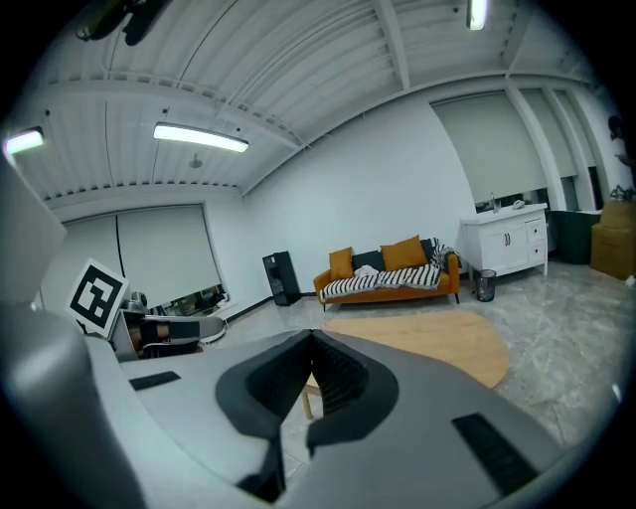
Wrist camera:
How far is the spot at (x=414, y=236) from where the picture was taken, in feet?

From where the picture was taken, the spot at (x=414, y=236) is about 5.8 feet away.

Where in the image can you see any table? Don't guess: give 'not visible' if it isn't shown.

(x=426, y=342)

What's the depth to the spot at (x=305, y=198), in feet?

Judging by eye, the spot at (x=305, y=198) is 8.3 feet from the camera.

